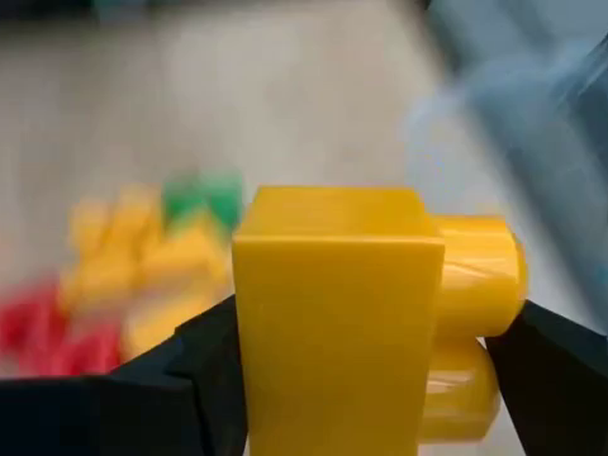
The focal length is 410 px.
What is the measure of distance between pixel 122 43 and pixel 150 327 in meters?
0.312

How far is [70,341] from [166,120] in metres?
0.220

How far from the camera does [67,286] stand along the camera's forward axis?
1.094 ft

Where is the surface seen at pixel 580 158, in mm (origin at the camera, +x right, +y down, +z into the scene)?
(311, -78, 432)

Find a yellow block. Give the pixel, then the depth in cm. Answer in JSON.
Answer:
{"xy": [343, 310], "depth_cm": 7.4}

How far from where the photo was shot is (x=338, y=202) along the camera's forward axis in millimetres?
90

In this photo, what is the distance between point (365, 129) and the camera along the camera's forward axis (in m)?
0.431

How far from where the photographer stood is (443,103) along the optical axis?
450 mm

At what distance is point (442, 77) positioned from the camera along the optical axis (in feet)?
1.519

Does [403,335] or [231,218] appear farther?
[231,218]

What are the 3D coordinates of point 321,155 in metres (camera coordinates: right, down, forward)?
(0.018, -0.073, 0.418)

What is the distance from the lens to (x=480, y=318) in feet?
0.264

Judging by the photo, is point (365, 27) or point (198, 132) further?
point (365, 27)

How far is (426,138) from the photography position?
431 mm

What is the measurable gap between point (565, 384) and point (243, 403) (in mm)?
60

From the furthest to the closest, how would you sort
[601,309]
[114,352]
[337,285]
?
[601,309] > [114,352] > [337,285]

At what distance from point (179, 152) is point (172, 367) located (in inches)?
14.67

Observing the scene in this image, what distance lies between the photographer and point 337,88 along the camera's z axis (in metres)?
0.450
